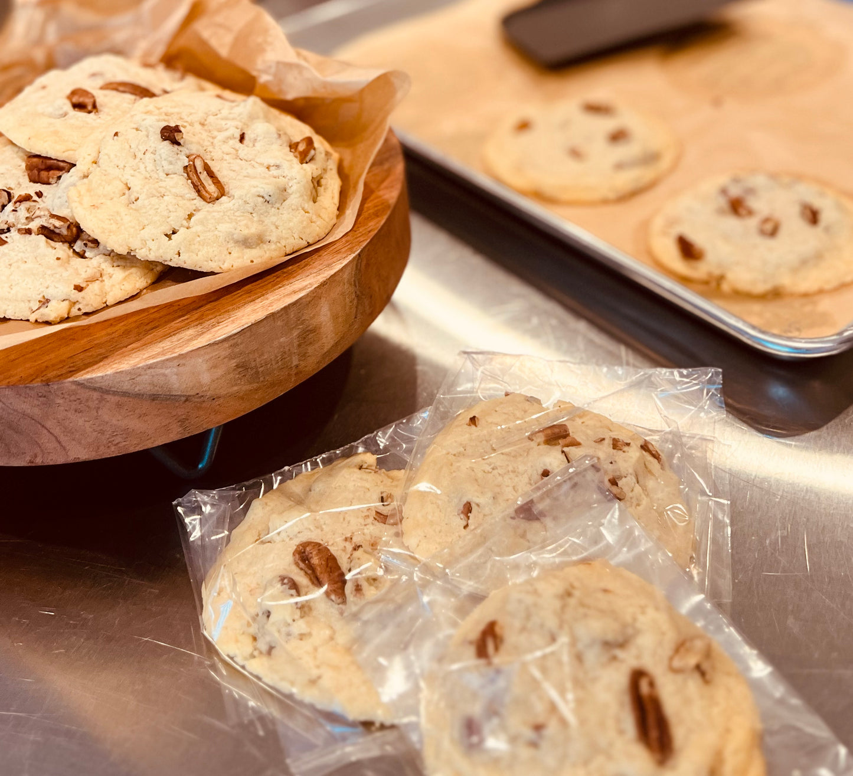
In the comparison between the cookie at 528,457 and the chopped pecan piece at 650,716, the closer to the camera is the chopped pecan piece.
From the lens, the surface at 22,260 is about 39.2 centimetres away.
The surface at 48,166 is at a depth of 40.8 centimetres.
The scene depth at the surface at 135,128 is 40.3 centimetres.
In camera coordinates, the surface at 94,438 has a depth of 38.0 centimetres.
The distance from the chopped pecan piece at 650,716 to the surface at 48,166 is 26.8 centimetres.
